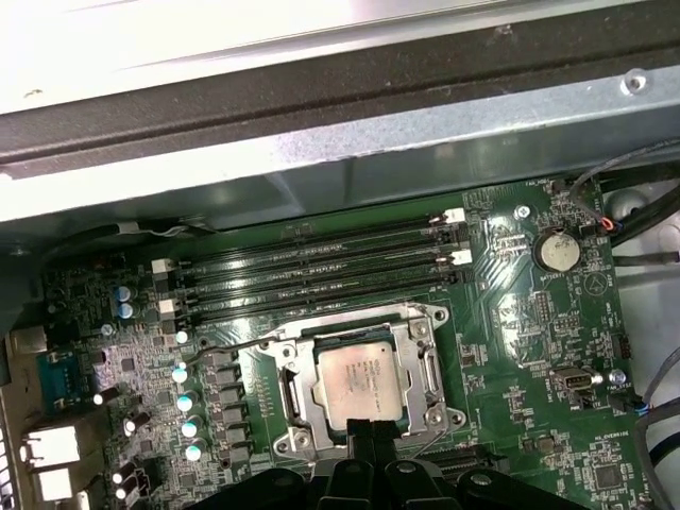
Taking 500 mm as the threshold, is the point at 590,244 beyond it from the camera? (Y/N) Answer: N.
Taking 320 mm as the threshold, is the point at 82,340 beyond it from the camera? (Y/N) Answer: N.
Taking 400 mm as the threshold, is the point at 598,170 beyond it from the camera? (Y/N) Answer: N.
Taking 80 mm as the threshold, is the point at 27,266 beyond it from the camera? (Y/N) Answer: Y.
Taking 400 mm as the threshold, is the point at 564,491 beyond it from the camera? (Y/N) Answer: N.
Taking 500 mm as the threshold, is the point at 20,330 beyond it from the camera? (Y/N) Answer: N.
